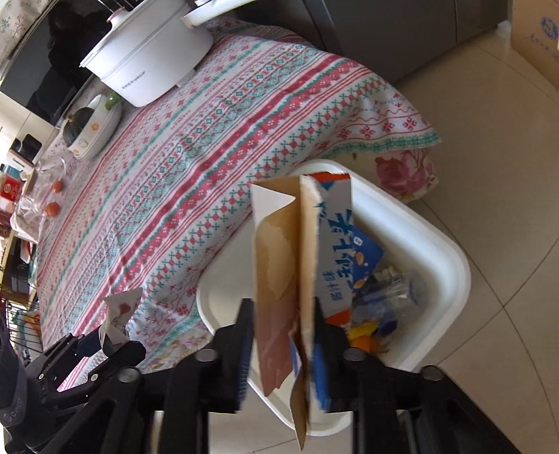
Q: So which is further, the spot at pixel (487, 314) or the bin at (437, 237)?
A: Looks like the spot at pixel (487, 314).
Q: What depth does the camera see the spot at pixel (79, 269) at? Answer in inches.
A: Its depth is about 14.1 inches.
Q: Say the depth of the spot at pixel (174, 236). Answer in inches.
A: Looks like 10.0 inches.
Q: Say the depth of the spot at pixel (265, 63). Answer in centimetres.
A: I'd estimate 30.4 centimetres.
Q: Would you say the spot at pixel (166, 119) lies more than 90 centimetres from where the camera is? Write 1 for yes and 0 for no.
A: 0
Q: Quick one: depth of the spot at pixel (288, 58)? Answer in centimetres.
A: I'd estimate 28.6 centimetres.
